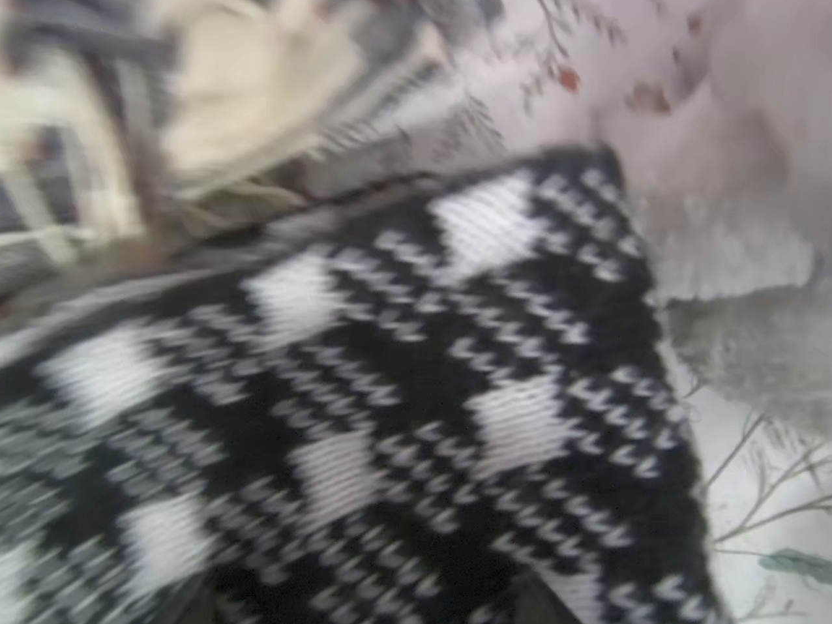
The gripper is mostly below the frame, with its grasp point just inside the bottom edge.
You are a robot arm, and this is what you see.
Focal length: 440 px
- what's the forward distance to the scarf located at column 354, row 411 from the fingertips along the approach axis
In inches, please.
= 0.9
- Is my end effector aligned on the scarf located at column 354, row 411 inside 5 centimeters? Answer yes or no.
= Yes
